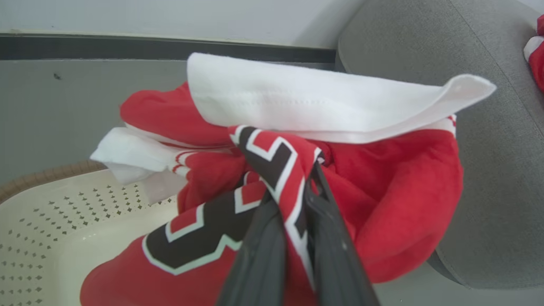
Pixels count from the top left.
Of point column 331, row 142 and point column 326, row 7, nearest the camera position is point column 331, row 142.
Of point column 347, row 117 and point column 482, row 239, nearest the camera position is point column 347, row 117.
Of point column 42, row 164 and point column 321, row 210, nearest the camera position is point column 321, row 210.
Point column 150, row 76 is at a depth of 0.477 m.
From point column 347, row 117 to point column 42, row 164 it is 0.432 m.
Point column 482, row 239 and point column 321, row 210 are 0.424 m apart.
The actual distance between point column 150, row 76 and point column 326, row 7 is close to 0.365 m.
